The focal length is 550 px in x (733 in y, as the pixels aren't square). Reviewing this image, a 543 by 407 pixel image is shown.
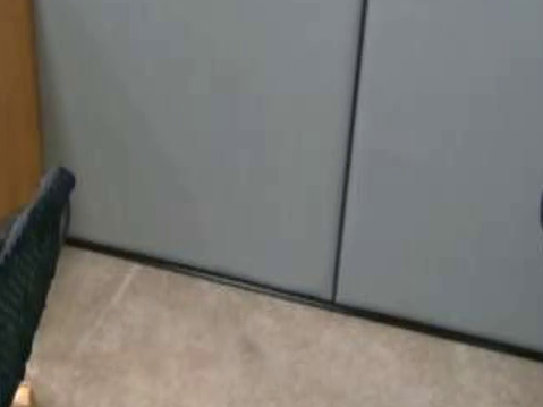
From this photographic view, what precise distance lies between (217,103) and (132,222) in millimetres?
247

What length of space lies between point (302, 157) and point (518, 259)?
1.167 feet

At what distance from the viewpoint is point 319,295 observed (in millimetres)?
967

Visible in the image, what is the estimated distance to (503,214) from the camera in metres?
0.843

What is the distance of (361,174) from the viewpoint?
2.902 ft

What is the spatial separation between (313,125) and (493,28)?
28.0 cm

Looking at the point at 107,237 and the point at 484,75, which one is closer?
the point at 484,75

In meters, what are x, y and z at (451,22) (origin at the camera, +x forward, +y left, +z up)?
(0.788, -0.255, 0.192)

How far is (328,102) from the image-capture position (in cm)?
86.5

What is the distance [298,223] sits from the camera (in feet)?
3.072

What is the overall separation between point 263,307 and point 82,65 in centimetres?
43.8

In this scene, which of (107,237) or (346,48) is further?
(107,237)

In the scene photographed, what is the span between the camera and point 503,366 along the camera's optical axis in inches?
34.66

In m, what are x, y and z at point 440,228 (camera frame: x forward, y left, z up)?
(0.875, -0.266, -0.030)

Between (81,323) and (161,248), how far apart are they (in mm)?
187

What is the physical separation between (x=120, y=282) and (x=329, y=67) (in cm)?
45.8

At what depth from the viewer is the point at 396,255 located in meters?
0.908

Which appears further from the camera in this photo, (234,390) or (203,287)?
(203,287)

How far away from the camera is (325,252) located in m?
0.939

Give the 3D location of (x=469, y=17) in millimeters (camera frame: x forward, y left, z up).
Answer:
(780, -278, 195)

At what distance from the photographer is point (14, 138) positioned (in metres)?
0.918
